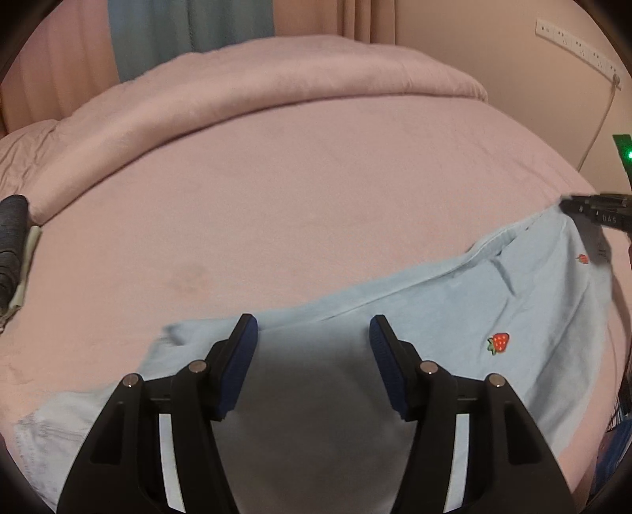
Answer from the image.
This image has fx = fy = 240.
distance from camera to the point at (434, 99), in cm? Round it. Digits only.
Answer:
42
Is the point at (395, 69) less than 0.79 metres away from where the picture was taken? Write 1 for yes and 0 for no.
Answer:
1
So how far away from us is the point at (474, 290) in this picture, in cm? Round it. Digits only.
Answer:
15
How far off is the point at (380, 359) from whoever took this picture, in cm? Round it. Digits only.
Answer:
10
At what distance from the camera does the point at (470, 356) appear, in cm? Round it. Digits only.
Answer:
12
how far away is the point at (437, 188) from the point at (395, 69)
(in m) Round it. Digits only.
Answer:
0.37
